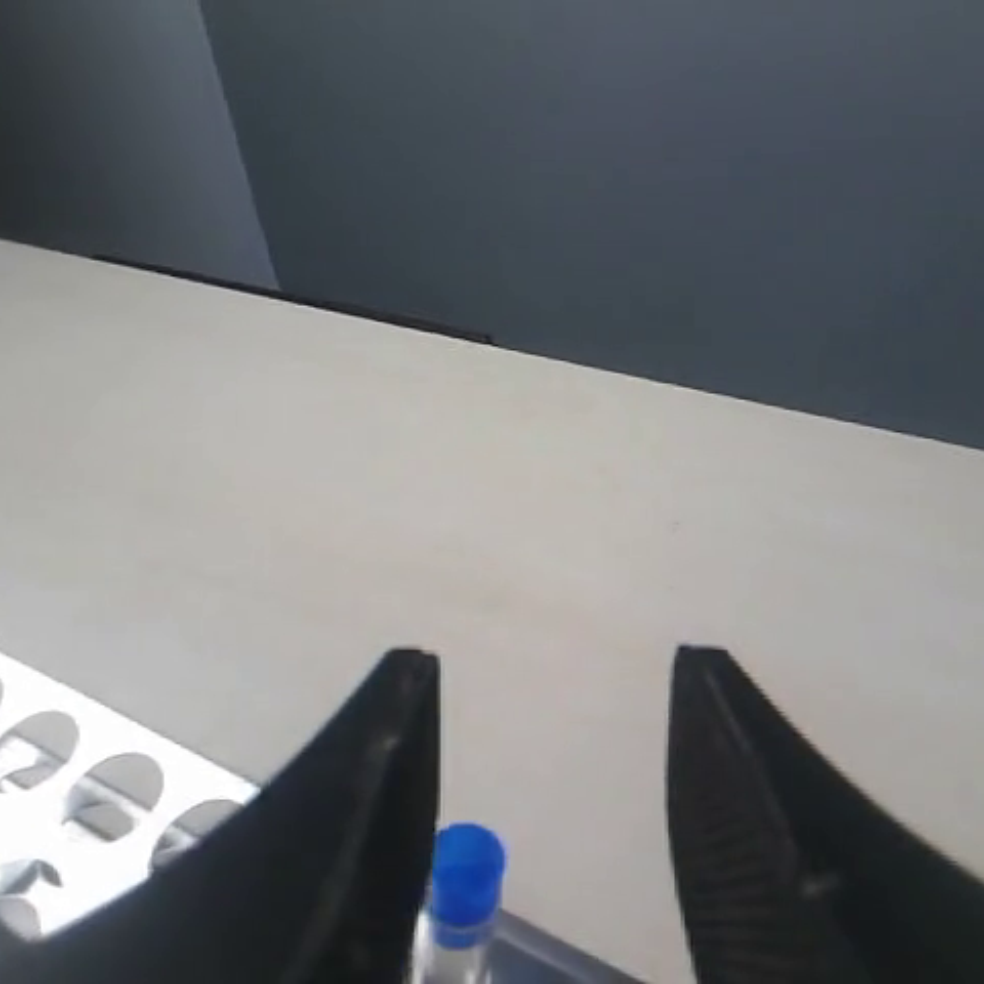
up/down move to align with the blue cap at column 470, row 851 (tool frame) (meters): down by 0.035
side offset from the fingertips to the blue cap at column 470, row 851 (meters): left by 0.013
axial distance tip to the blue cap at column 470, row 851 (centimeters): 1.8
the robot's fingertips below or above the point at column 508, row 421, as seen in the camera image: below
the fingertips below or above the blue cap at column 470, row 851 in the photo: above
